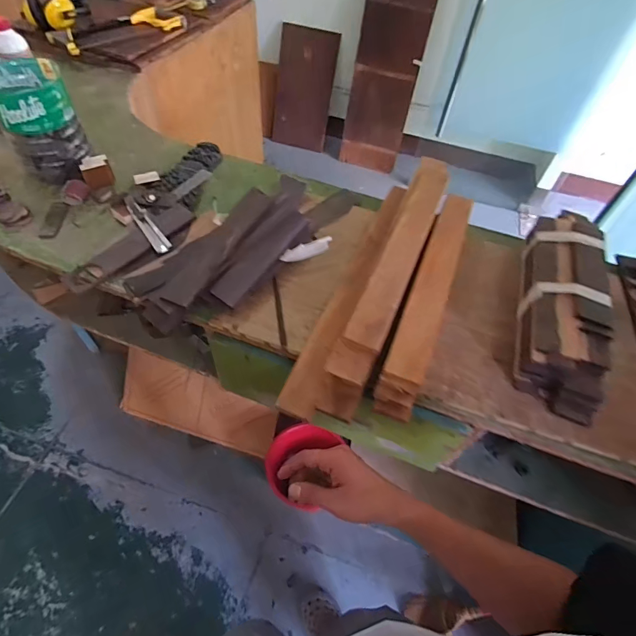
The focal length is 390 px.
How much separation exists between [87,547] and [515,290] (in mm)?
1562

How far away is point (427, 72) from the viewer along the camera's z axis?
2230 millimetres

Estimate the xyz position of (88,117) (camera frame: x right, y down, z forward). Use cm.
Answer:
(-61.3, -53.5, 105.5)

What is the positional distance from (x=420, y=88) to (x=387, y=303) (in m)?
2.24

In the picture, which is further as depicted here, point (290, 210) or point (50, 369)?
point (50, 369)

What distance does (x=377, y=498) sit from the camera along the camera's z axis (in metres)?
0.43

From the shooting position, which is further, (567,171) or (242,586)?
(567,171)

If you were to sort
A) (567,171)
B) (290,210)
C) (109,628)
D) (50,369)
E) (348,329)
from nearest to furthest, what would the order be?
(348,329) < (290,210) < (109,628) < (50,369) < (567,171)

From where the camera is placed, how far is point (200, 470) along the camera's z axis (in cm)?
149.3

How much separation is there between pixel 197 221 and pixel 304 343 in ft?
1.17

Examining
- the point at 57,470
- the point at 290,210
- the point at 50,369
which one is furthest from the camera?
the point at 50,369

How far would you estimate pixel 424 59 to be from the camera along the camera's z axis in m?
2.25

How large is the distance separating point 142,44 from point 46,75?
54.0cm

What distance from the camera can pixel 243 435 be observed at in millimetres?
1497

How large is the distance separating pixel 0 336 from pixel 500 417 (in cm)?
210.3

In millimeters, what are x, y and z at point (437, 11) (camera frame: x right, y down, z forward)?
(637, -1640, 2112)

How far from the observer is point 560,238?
0.72 meters

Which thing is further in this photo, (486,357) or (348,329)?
(486,357)

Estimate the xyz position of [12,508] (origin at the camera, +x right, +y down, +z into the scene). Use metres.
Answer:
(-1.087, 0.676, 1.403)

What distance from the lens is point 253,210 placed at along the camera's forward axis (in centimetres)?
72.9

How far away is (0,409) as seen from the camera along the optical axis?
1.60 metres

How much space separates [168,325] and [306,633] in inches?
44.92

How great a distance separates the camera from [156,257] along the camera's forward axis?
2.401 feet
